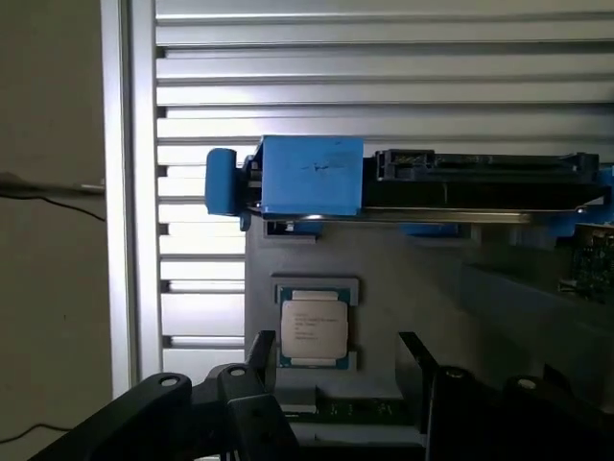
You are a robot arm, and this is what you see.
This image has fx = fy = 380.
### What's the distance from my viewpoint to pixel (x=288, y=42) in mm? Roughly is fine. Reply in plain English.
I'd estimate 252 mm.

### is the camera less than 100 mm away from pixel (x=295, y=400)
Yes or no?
No

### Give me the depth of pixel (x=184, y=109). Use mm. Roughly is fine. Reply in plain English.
That's 259 mm.

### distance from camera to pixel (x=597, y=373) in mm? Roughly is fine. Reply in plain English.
It's about 120 mm away.

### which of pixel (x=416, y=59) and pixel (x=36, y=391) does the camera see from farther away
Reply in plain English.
Pixel (x=36, y=391) is more distant.

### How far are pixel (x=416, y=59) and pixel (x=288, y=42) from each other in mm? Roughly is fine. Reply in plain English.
Somewhere around 87 mm.

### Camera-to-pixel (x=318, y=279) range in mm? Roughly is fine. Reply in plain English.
Maybe 245 mm.

